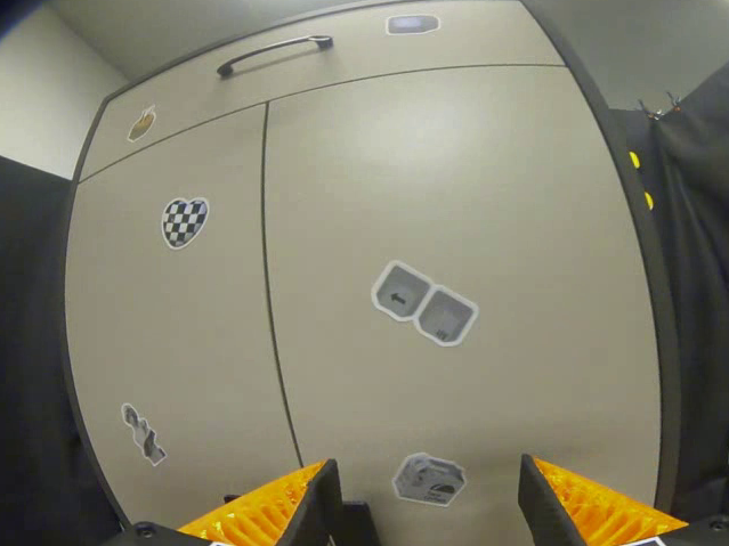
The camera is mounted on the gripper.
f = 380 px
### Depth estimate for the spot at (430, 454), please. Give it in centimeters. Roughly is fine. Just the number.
20

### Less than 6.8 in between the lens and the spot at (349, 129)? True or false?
false

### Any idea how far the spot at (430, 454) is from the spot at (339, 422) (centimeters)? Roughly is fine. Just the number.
6

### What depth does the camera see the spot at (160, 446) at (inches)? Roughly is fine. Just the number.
9

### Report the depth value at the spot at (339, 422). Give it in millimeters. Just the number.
213

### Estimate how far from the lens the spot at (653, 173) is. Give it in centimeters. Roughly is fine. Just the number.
77

